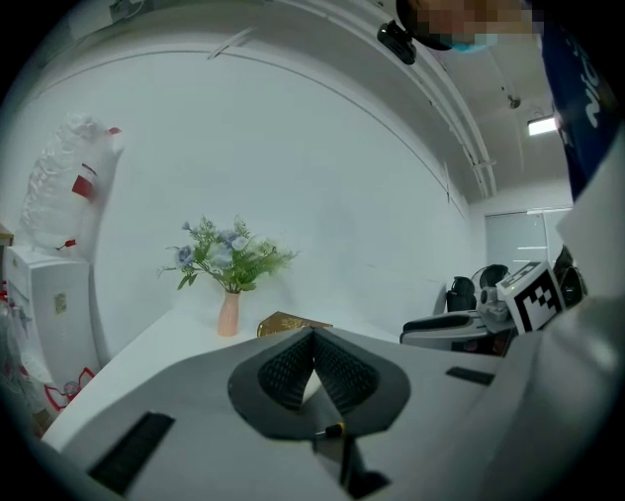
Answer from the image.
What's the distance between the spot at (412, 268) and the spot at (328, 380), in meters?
From the spot at (412, 268) to the spot at (328, 380) it is 1.163 m.

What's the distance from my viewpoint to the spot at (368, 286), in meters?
The distance from the camera to the spot at (368, 286) is 0.776 m.

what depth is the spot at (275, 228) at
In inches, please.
The spot at (275, 228) lies at roughly 22.7 in from the camera.

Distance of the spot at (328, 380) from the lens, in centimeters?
Looking through the camera, the spot at (328, 380) is about 7.6 cm away.

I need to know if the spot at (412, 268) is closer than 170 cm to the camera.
yes

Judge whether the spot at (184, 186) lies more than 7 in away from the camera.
yes

